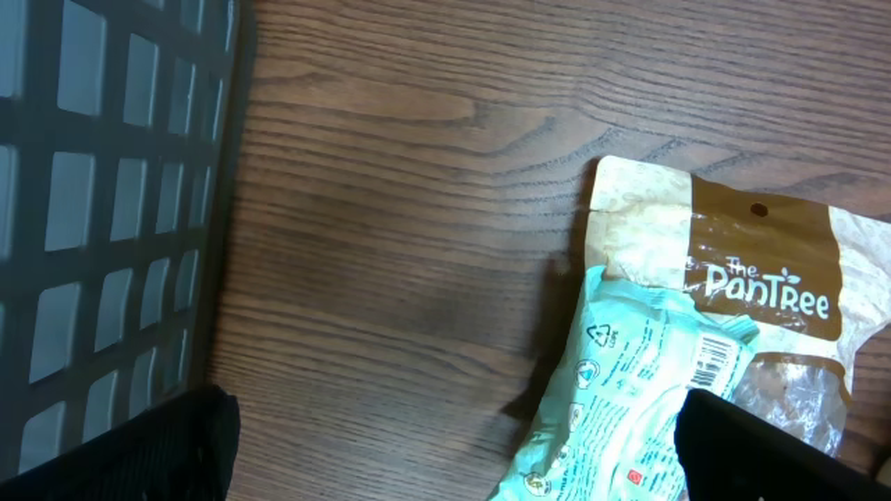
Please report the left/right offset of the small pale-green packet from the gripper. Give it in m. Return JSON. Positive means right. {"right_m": 0.081}
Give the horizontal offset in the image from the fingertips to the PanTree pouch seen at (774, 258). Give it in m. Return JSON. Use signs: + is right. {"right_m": 0.144}
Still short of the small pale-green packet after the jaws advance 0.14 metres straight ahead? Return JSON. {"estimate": false}
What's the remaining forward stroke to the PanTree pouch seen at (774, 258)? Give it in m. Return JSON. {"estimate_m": 0.104}
